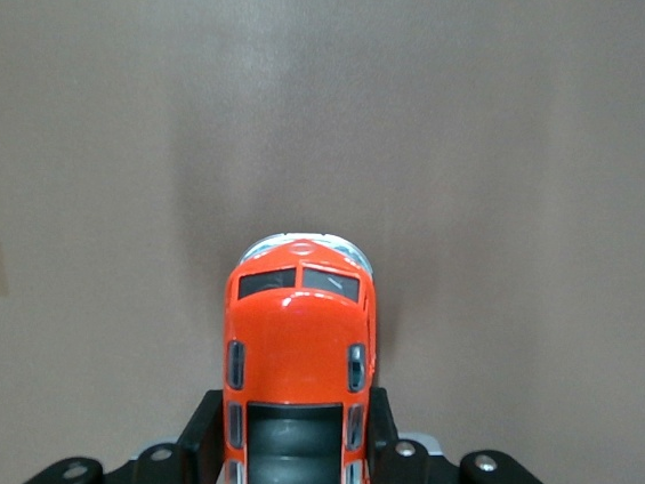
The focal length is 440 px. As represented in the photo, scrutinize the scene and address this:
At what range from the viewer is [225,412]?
0.437ft

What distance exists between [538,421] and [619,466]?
0.039 meters

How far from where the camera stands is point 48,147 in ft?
0.539

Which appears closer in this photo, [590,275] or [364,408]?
[364,408]

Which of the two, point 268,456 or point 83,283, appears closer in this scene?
point 268,456

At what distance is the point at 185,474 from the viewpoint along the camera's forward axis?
0.111 metres

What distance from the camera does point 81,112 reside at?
16.3 centimetres

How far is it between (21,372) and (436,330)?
0.165 m

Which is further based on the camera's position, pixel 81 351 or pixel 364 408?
pixel 81 351

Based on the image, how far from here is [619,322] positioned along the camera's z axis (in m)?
0.171

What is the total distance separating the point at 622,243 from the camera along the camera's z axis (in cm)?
16.7

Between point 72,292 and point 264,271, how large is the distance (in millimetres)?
88

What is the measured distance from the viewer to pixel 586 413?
175mm

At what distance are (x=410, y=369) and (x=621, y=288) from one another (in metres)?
0.087

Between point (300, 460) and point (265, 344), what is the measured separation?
1.39 inches

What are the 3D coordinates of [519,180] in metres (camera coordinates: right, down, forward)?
(0.074, -0.023, 0.165)

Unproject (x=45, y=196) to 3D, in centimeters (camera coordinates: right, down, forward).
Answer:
(-10.5, -1.7, 16.6)

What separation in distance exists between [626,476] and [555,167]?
0.130 meters

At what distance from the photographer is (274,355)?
12.7 centimetres

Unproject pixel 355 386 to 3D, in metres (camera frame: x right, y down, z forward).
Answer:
(0.010, 0.042, 0.130)

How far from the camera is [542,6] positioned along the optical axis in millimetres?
158
